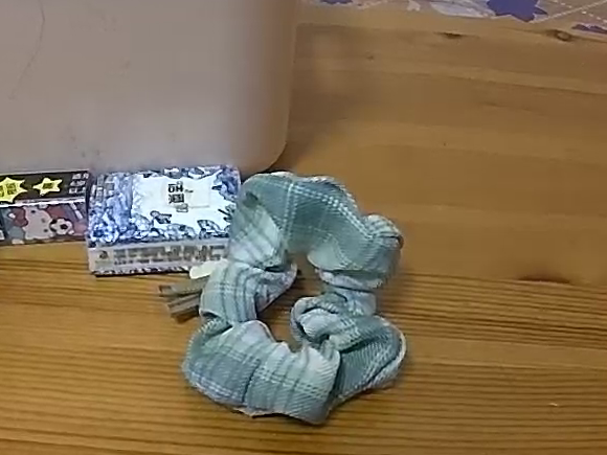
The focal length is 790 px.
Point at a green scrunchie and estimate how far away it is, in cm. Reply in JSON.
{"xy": [343, 351], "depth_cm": 26.5}
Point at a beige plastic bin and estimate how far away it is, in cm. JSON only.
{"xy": [82, 12], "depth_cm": 27.8}
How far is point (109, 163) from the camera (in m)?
0.335
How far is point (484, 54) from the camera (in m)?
0.463
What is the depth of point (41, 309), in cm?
31.0
